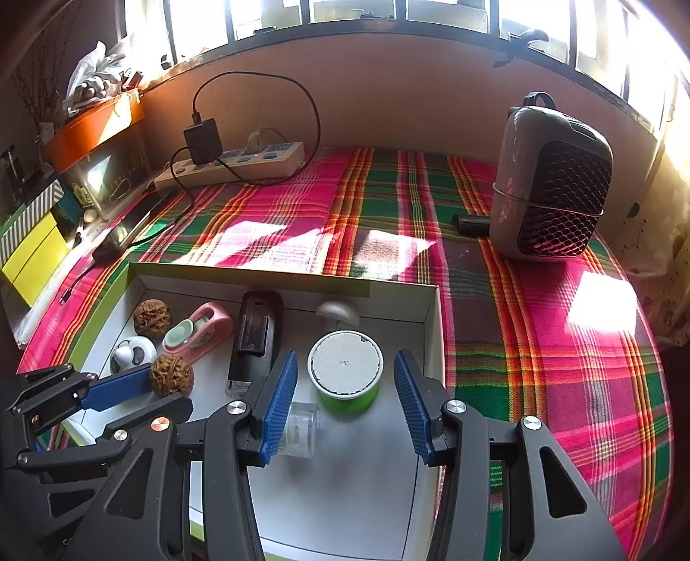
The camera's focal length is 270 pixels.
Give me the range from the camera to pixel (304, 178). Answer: 30.9 centimetres, roughly.
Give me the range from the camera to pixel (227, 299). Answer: 17.7 centimetres, roughly.
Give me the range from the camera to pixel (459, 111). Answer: 30.0 centimetres, roughly.
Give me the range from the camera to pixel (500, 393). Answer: 12.7 centimetres, roughly.
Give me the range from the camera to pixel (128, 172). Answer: 37.6 centimetres, roughly.
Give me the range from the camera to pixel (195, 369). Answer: 14.7 centimetres, roughly.
